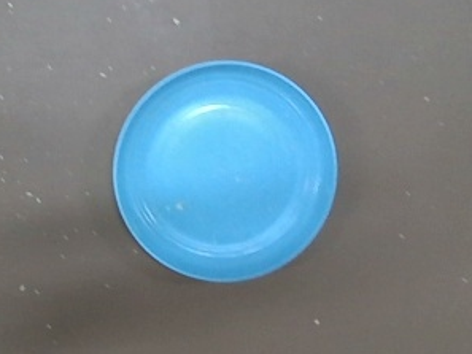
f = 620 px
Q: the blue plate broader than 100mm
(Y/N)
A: Y
